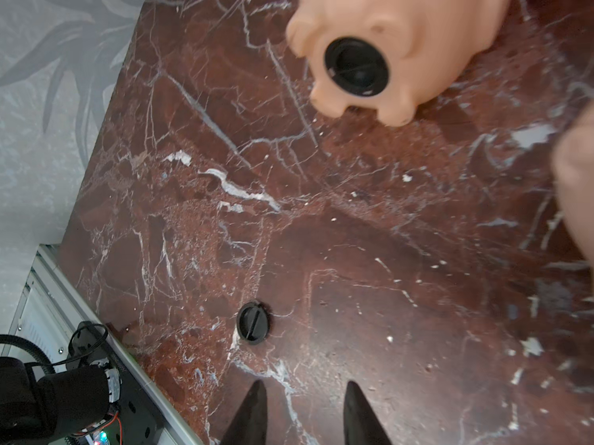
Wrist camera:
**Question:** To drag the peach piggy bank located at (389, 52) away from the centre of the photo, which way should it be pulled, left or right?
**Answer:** Right.

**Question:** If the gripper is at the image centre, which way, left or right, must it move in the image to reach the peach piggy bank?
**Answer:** Right.

